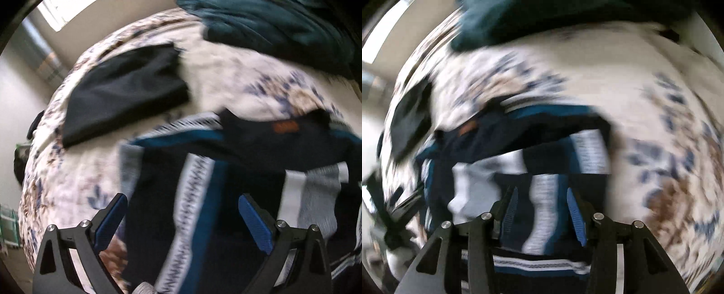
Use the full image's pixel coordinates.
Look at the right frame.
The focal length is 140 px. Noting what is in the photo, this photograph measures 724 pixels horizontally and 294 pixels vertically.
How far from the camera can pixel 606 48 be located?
0.210m

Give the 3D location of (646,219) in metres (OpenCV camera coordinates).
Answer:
(0.170, 0.108, 0.163)

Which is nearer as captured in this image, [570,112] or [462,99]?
[570,112]

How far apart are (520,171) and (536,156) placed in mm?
33

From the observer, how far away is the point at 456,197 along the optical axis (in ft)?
0.779

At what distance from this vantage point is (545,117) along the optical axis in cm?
21.7

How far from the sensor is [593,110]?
8.07 inches

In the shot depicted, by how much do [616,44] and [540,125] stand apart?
0.259 metres

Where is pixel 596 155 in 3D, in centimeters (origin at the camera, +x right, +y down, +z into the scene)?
(7.2, 0.3, 17.7)

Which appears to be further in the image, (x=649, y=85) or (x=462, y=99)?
(x=462, y=99)

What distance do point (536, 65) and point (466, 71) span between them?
0.677 ft

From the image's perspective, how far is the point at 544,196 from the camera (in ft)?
0.591

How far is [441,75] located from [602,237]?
565mm

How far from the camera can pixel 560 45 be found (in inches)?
9.19

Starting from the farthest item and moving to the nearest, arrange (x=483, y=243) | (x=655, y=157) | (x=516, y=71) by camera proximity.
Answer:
1. (x=516, y=71)
2. (x=655, y=157)
3. (x=483, y=243)

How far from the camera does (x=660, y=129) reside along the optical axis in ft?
0.575

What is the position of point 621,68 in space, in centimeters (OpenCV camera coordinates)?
(15.2, -16.2, 20.1)

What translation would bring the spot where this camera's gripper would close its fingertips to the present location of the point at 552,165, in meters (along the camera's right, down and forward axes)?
(0.012, -0.021, 0.066)

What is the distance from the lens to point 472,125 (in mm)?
265

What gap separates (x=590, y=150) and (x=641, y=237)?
0.139 m

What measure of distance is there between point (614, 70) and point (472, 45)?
39.2 cm

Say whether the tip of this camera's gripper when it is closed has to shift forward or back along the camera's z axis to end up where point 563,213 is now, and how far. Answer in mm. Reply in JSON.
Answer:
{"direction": "forward", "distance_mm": 38}

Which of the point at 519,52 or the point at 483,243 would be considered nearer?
the point at 483,243

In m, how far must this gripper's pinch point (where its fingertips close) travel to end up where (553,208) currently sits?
0.057

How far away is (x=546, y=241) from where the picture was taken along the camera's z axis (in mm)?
166

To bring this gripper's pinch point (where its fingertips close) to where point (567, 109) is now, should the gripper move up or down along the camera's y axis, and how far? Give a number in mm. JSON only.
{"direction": "up", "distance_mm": 105}

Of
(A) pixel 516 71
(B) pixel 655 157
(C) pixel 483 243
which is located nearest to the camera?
(C) pixel 483 243
